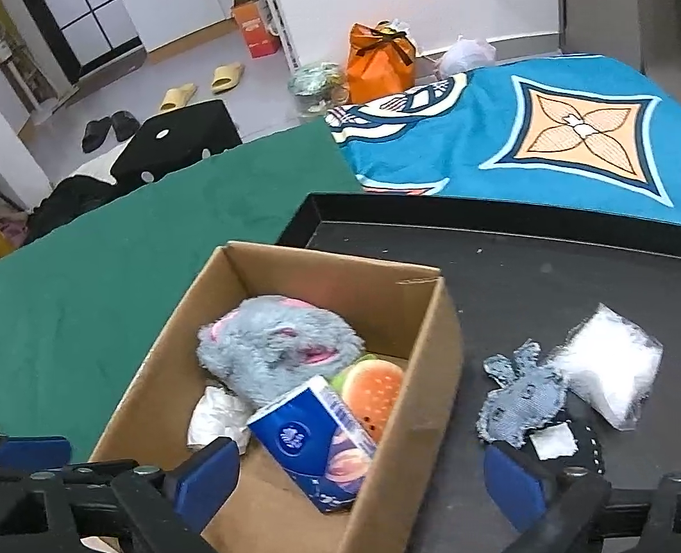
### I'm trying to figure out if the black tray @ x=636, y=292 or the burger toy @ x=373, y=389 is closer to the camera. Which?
The burger toy

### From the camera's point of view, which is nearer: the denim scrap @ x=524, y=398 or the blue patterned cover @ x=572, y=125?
The denim scrap

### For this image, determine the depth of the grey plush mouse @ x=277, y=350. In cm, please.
26.8 cm

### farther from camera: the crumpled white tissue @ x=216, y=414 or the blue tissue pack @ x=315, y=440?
The crumpled white tissue

